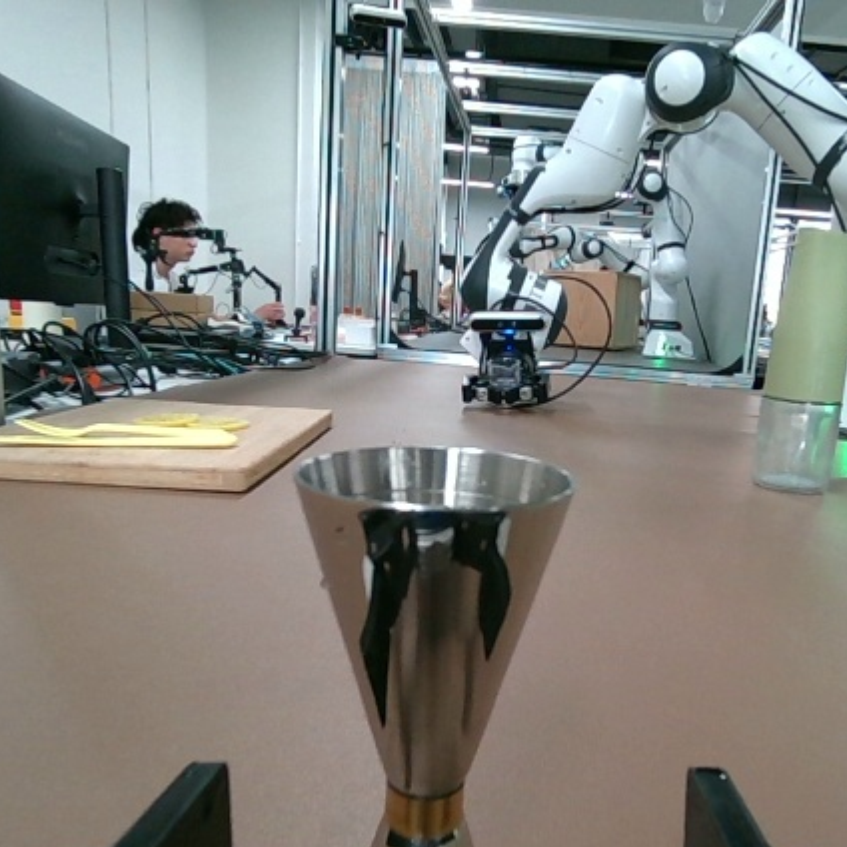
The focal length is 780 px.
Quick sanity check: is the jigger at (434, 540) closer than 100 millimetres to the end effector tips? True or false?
true
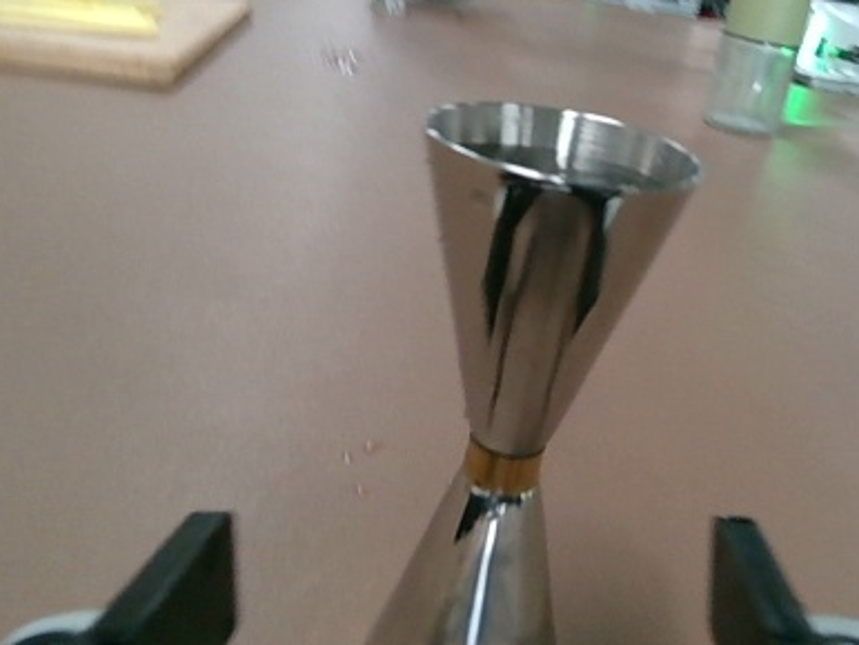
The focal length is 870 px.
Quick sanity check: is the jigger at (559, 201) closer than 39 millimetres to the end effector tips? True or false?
false
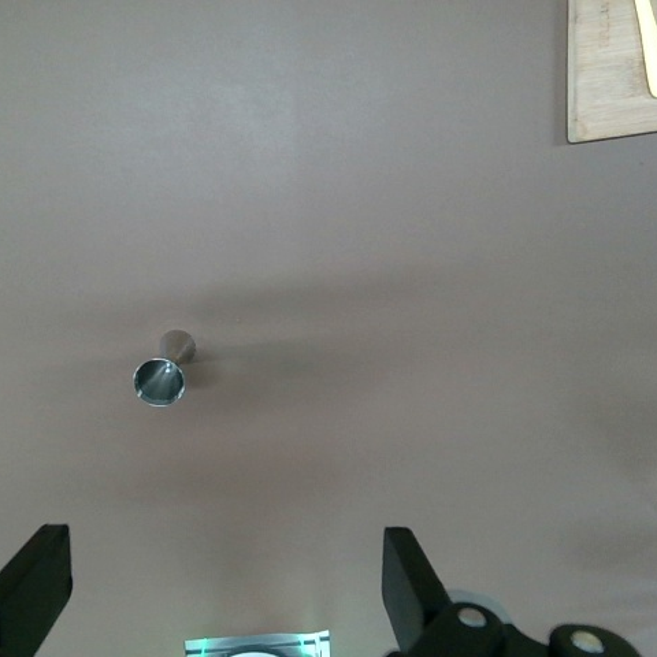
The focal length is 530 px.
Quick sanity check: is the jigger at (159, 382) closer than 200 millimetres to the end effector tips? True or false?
false
